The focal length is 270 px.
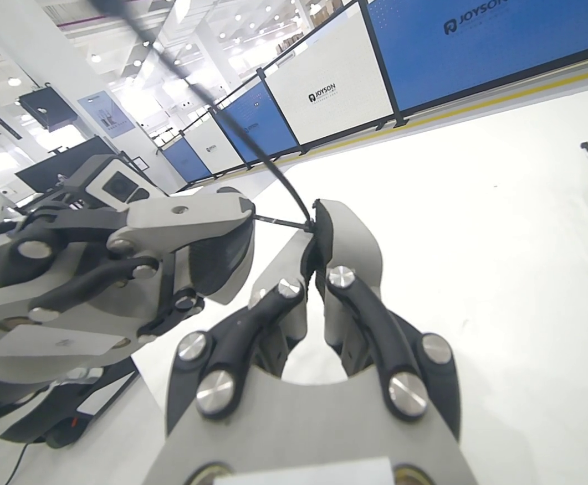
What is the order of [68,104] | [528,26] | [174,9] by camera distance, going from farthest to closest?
[174,9], [68,104], [528,26]

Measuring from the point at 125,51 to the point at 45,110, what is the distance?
3196mm

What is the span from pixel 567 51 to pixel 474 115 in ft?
1.999

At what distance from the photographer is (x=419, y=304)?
208mm

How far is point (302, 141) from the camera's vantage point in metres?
3.046

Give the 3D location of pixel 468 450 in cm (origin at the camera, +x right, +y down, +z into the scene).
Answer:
(9.3, 11.0, 13.1)

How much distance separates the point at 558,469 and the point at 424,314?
101mm

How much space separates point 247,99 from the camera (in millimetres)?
2971

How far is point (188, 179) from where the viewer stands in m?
4.979

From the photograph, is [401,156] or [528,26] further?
[528,26]

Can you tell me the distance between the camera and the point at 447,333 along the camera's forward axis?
0.583 ft

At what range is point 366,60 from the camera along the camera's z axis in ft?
6.503

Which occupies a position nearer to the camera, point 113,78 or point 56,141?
point 56,141

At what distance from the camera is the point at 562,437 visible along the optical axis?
0.375 ft

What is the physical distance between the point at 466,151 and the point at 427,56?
2.092m

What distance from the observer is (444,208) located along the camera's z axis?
275 millimetres

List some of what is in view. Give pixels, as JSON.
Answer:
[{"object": "black zip tie", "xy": [282, 181]}]

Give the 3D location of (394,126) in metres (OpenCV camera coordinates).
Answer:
(0.990, -1.128, 2.218)
